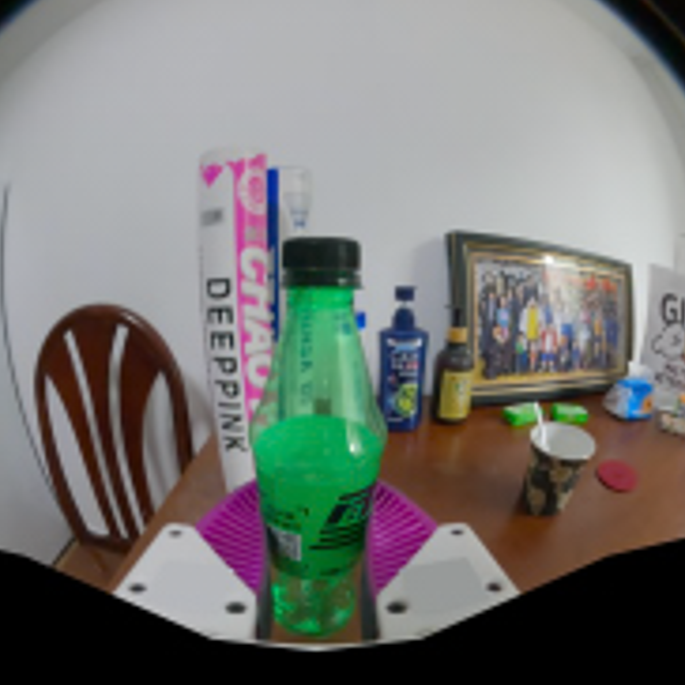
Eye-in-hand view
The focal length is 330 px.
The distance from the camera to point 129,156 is 57 centimeters.
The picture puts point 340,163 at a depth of 62 centimeters.
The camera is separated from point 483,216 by 65 centimeters.
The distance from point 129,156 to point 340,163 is 51 centimeters.
